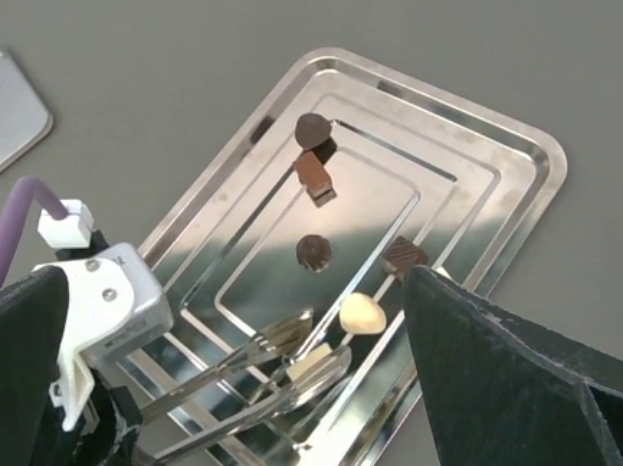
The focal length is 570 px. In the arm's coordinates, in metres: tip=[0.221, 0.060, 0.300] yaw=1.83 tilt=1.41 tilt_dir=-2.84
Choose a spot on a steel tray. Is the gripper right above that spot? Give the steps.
Steel tray: at (514, 145)
Spot straight below the gripper: (359, 433)
Error right in the picture ~ 0.147 m
Error up in the picture ~ 0.207 m
Picture right, in the arm's axes = (cos(yaw), sin(yaw)) = (cos(1.83), sin(1.83)) = (-0.256, 0.967)
Picture up, in the arm's axes = (-sin(yaw), cos(yaw)) = (-0.967, -0.256)
Move = error right * picture right + error up * picture up = 0.147 * (-0.256, 0.967) + 0.207 * (-0.967, -0.256) = (-0.238, 0.089) m
Goal = tip + move = (0.221, 0.060) + (-0.238, 0.089) = (-0.017, 0.149) m
Length of the move = sqrt((-0.238)**2 + 0.089**2) = 0.254 m
Lined up (within 0.02 m)? 0.254 >= 0.02, so no
